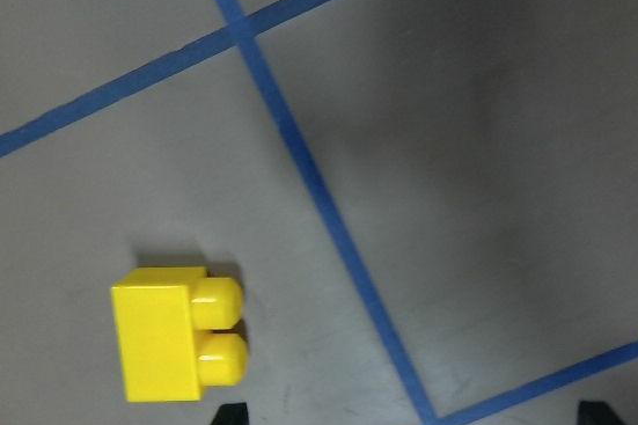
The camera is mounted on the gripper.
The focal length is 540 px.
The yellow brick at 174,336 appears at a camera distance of 26.1 centimetres.
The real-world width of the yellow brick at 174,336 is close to 6.0 centimetres.
